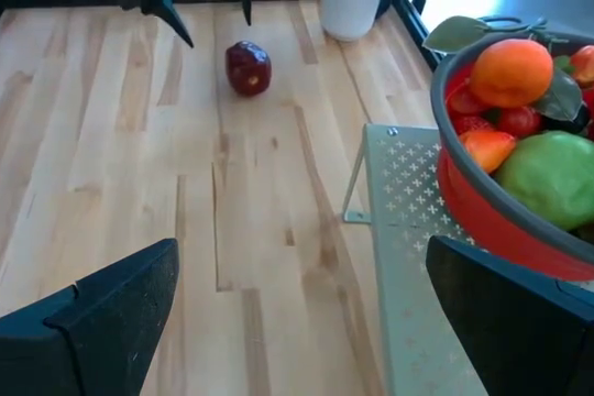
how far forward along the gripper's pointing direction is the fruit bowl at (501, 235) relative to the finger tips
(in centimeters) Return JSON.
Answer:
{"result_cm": 9.7}
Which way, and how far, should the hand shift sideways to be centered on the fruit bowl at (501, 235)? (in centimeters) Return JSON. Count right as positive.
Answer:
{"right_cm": 12.4}
